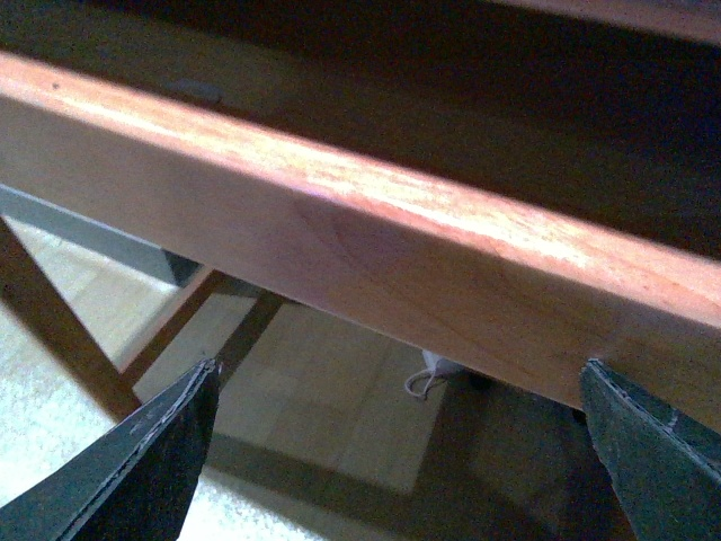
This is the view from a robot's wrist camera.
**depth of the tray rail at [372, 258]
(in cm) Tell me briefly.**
10.5 centimetres or so.

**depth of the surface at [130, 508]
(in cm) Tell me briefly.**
6.8 centimetres or so.

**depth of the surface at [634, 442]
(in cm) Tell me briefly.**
8.4 centimetres or so.

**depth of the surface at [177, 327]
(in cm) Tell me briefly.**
79.6 centimetres or so.

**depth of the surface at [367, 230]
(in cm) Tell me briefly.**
9.9 centimetres or so.

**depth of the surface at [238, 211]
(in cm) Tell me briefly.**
11.2 centimetres or so.

